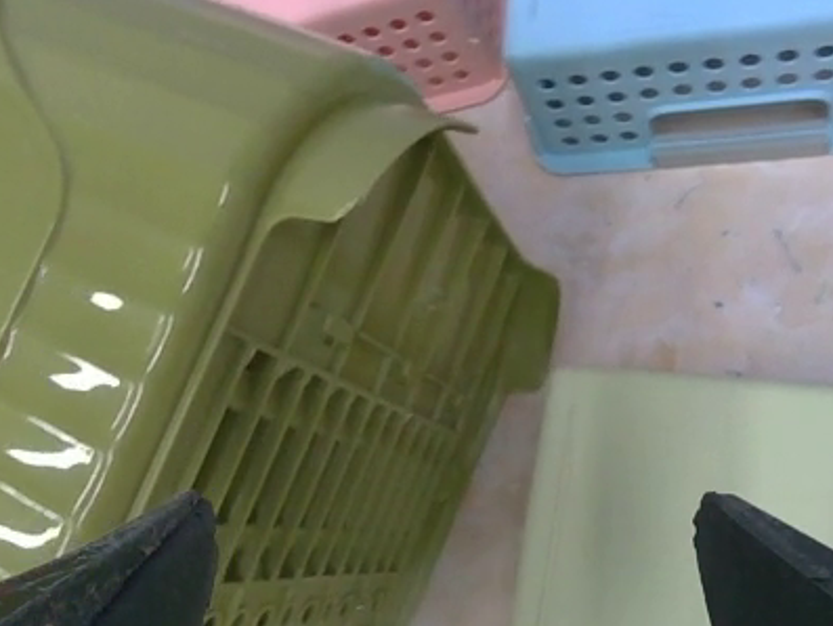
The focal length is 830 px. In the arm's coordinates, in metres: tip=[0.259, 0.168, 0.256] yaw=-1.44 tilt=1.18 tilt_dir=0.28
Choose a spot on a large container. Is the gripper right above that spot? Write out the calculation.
Large container: pixel (152, 242)
Where the gripper would land: (623, 572)
Offset right in the picture: about -0.071 m
Offset up in the picture: about 0.062 m
Picture right, in the arm's axes = (cos(yaw), sin(yaw)) = (cos(-1.44), sin(-1.44)) = (0.130, -0.991)
Picture up, in the arm's axes = (-sin(yaw), cos(yaw)) = (0.991, 0.130)
Move = offset right * picture right + offset up * picture up = -0.071 * (0.130, -0.991) + 0.062 * (0.991, 0.130) = (0.052, 0.078) m
Goal = tip + move = (0.259, 0.168) + (0.052, 0.078) = (0.311, 0.246) m
Length of the move = sqrt(0.052^2 + 0.078^2) = 0.094 m
Lined up (within 0.02 m)? 0.094 >= 0.02, so no
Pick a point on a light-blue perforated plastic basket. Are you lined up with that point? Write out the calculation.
Light-blue perforated plastic basket: pixel (697, 24)
Where the gripper would land: (623, 572)
Offset right in the picture: about 0.043 m
Offset up in the picture: about 0.213 m
Picture right, in the arm's axes = (cos(yaw), sin(yaw)) = (cos(-1.44), sin(-1.44)) = (0.130, -0.991)
Picture up, in the arm's axes = (-sin(yaw), cos(yaw)) = (0.991, 0.130)
Move = offset right * picture right + offset up * picture up = 0.043 * (0.130, -0.991) + 0.213 * (0.991, 0.130) = (0.217, -0.015) m
Goal = tip + move = (0.259, 0.168) + (0.217, -0.015) = (0.476, 0.153) m
Length of the move = sqrt(0.217^2 + (-0.015)^2) = 0.218 m
Lined up (within 0.02 m)? 0.218 >= 0.02, so no
